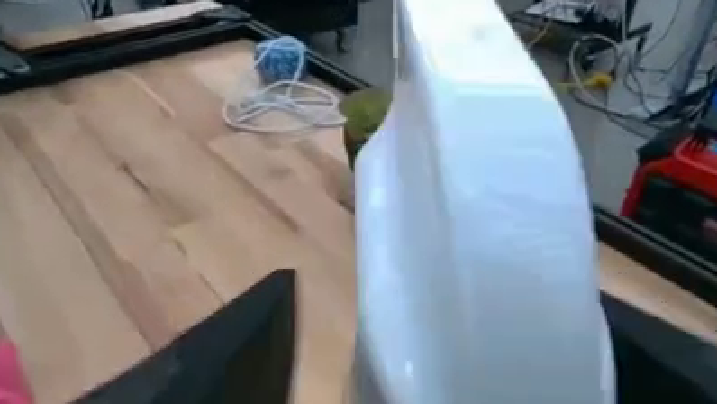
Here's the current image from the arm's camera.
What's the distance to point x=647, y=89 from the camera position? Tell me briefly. 277.1 centimetres from the camera.
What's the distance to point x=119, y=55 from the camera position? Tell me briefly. 73.4 centimetres from the camera.
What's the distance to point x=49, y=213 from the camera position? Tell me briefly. 49.6 centimetres from the camera.
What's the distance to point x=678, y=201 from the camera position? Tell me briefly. 149.8 centimetres from the camera.
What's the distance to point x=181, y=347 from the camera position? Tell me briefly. 7.2 centimetres from the camera.
